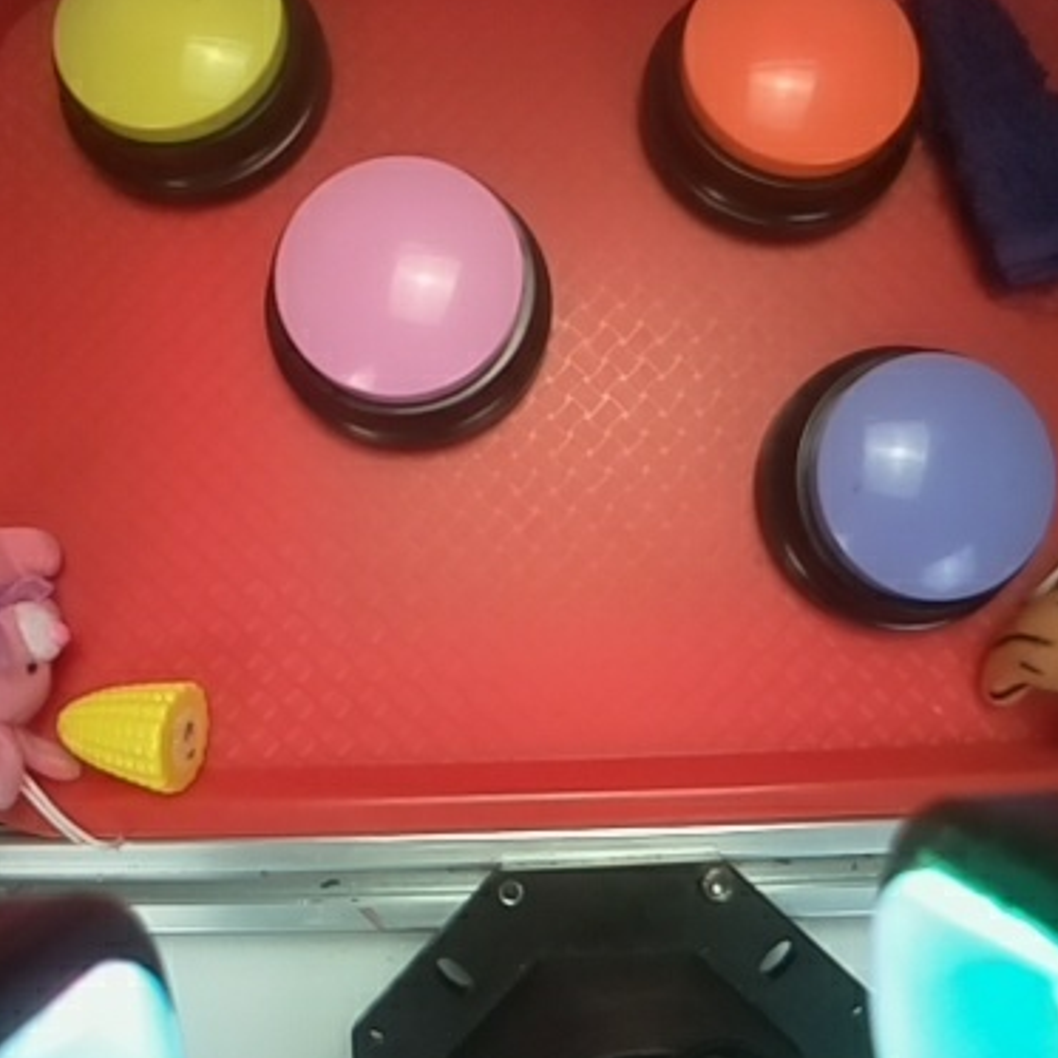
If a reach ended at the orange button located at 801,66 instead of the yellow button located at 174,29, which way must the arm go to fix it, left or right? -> Left.
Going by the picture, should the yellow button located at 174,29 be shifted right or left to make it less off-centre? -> Right.
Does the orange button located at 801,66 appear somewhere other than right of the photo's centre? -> No.
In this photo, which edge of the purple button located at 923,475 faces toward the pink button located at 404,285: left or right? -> Left.
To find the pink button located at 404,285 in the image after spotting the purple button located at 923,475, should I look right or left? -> Left.
